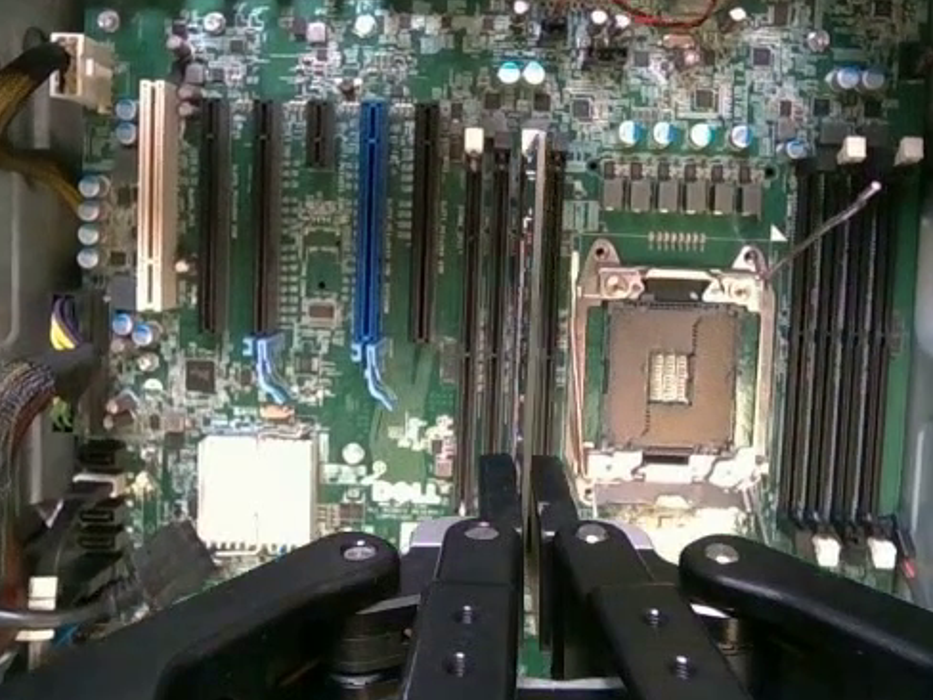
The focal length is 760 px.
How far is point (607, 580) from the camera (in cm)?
9.8
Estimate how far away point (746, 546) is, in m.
0.107
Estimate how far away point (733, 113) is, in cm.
28.3
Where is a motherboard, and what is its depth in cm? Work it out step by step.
Position in the image: (400, 238)
Endpoints: (81, 252), (912, 272)
Apparent size = sqrt((912 - 81)^2 + (272 - 252)^2) = 831 px
Physical size: about 31.5 cm
Distance from the camera = focal length * physical size / apparent size = 760 * 31.5 / 831 = 28.8 cm
